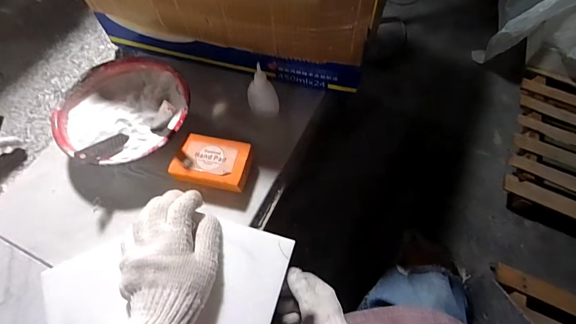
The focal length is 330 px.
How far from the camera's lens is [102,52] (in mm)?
564

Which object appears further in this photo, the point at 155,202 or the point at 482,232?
the point at 482,232

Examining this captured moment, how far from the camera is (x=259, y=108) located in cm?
46.4

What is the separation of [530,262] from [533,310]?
195 mm

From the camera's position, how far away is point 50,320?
0.376 meters

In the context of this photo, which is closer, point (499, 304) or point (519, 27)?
point (499, 304)

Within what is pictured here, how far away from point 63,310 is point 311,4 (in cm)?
43.2

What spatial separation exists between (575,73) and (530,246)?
70.2 centimetres

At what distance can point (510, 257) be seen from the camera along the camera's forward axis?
43.65 inches

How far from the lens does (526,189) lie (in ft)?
3.653

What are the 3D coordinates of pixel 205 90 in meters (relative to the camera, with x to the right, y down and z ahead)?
(-0.126, -0.111, 0.514)

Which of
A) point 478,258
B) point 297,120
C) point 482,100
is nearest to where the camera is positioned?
point 297,120

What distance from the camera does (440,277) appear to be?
45.8 centimetres

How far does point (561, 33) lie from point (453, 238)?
0.886 m

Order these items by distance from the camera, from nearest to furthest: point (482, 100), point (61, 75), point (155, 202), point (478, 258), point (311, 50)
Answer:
point (155, 202), point (311, 50), point (61, 75), point (478, 258), point (482, 100)

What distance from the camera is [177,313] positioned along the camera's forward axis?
12.63 inches

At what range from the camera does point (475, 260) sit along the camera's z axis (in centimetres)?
114.5

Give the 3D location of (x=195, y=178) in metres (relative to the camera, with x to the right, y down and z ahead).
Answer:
(-0.115, 0.021, 0.422)

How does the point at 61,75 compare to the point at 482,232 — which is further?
the point at 482,232

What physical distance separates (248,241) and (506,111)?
4.450ft

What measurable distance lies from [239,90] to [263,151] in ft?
0.363

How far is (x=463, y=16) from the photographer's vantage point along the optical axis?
61.04 inches

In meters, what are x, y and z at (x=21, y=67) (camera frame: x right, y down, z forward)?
(-0.433, -0.156, 0.562)
